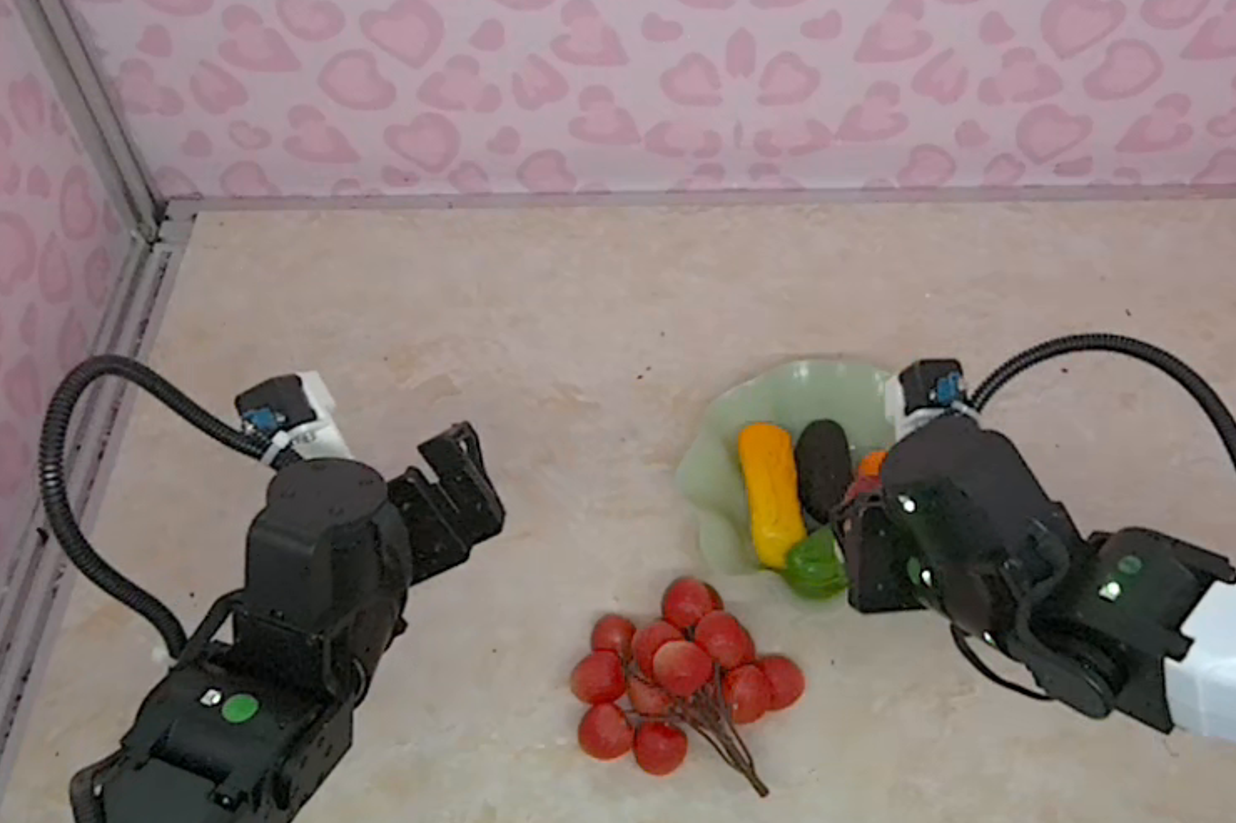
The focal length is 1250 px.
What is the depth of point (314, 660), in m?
0.592
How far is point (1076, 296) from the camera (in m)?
1.158
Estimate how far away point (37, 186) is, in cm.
109.9
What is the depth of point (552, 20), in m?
1.112
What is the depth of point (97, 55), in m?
1.133
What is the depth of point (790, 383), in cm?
102.3
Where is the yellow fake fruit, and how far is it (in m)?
(777, 513), 0.959 m
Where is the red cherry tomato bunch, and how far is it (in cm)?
(642, 690), 87.8 cm
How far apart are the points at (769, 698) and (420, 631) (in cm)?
27.2
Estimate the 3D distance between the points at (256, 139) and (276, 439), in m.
0.635
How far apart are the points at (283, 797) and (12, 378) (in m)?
0.643
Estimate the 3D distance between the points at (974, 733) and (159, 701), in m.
0.573
